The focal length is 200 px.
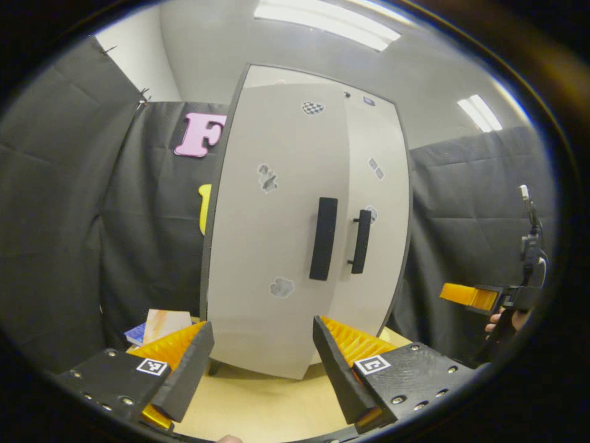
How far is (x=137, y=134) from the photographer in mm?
703

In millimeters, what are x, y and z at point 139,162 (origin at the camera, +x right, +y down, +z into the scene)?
(-762, -351, 714)

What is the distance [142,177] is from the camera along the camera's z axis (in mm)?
723

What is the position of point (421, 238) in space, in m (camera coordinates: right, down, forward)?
(0.713, 0.098, 0.921)

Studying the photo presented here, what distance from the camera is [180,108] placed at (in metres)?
0.834

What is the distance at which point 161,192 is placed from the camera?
2.513 feet

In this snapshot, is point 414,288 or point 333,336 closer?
point 333,336

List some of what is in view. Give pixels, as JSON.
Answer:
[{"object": "shoe cabinet", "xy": [294, 247]}, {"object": "dark bar handle", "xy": [361, 241]}]

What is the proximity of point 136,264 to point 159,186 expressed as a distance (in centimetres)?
44.4

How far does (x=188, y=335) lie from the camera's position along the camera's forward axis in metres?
0.100

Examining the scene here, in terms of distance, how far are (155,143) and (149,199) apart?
0.357 metres

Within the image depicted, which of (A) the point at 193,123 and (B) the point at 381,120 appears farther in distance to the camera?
(A) the point at 193,123

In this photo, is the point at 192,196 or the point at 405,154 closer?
the point at 405,154

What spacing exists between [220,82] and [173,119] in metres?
1.398

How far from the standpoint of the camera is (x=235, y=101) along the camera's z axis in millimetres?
392

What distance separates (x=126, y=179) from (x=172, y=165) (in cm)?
25.9

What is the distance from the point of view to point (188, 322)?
615mm

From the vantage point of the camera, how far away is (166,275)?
29.21 inches
